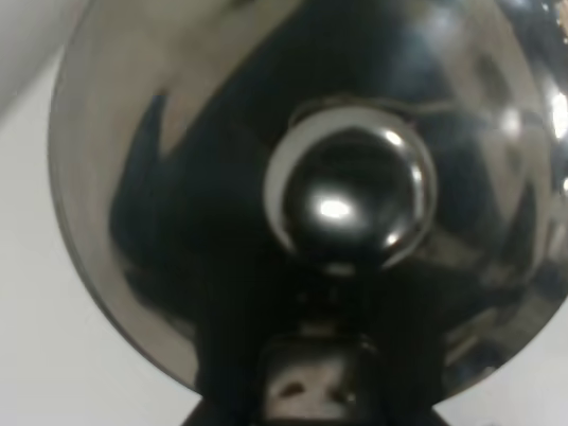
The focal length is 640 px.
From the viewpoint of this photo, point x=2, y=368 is 0.434 metres away.
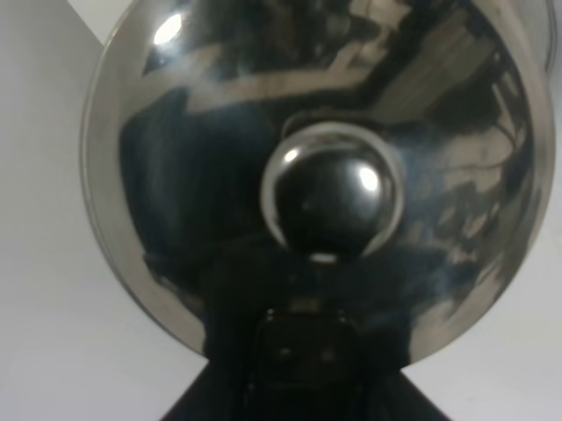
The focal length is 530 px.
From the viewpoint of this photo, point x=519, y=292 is 0.285 metres away.
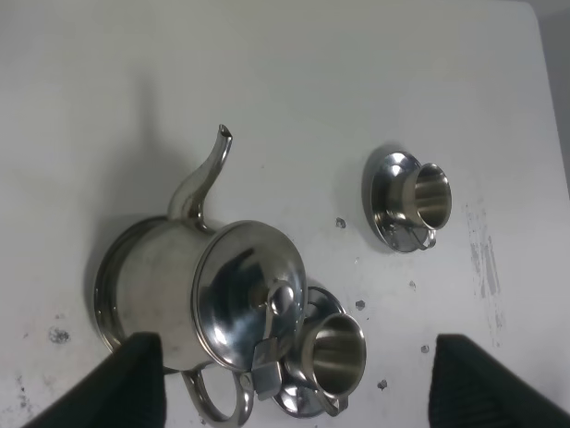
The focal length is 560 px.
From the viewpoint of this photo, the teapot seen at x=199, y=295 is 0.258 metres away.
